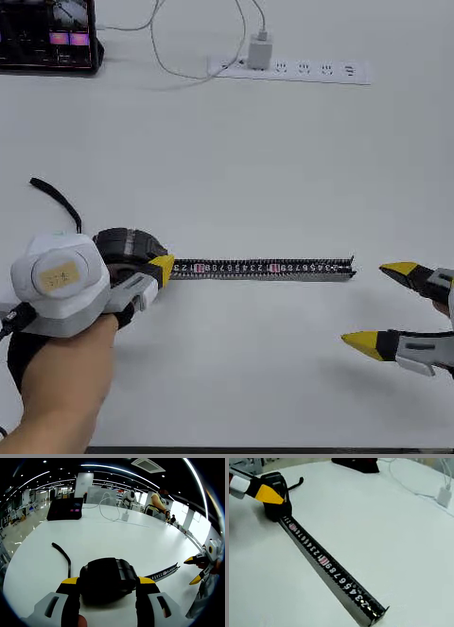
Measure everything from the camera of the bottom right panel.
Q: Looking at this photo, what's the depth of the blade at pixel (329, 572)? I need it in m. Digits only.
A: 0.203
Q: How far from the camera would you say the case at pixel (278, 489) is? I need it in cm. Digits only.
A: 27.4
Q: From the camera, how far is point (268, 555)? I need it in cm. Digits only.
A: 23.4
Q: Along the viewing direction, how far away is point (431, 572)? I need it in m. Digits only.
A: 0.223
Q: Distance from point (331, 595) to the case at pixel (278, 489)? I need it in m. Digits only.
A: 0.207
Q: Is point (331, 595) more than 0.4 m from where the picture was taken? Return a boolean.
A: false
